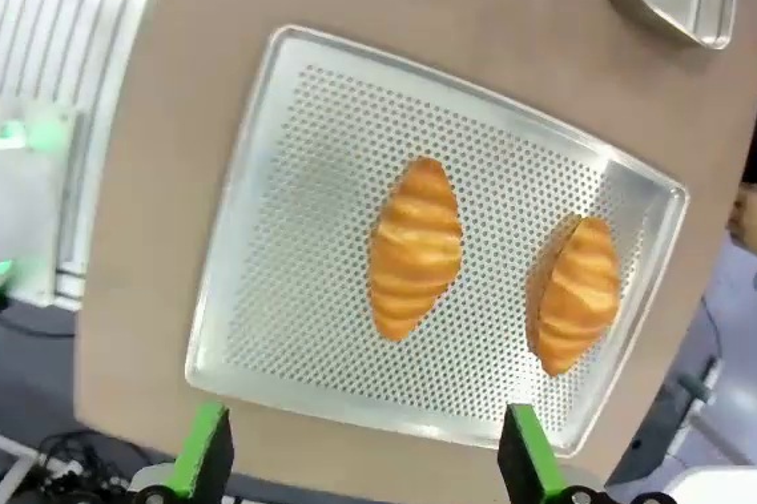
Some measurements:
<question>Which of the bread @ column 414, row 254 or the perforated metal tray @ column 284, row 337 would throw a shadow covering more area if both stood equally far from a single light?</question>
<answer>The perforated metal tray</answer>
<question>If a slot were cut just big enough for the bread @ column 414, row 254 to pass through lying flat, could the perforated metal tray @ column 284, row 337 also pass through it?</question>
<answer>No</answer>
